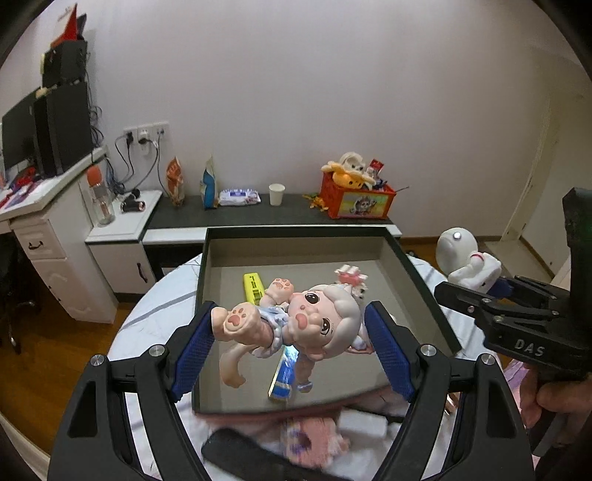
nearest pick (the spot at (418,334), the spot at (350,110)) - The spot at (418,334)
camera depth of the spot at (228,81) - 77.3 cm
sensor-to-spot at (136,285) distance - 89.1 cm
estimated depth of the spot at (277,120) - 93.5 cm
